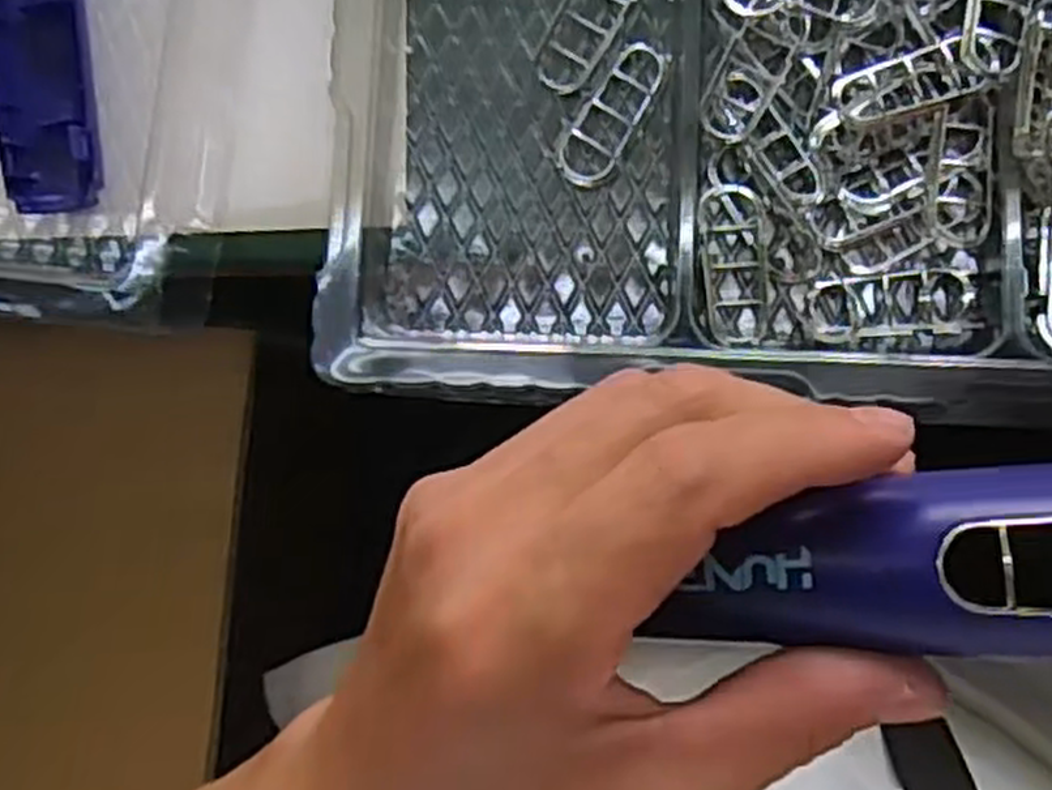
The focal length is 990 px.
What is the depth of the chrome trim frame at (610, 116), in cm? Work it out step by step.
Opposite edges: (654, 48), (569, 184)
Real size ≈ 5.5 cm
Size in the image = √((654 − 569)² + (184 − 48)²) = 160 px
Depth = focal length × real size ÷ size in the image = 990 × 5.5 ÷ 160 = 34.0 cm
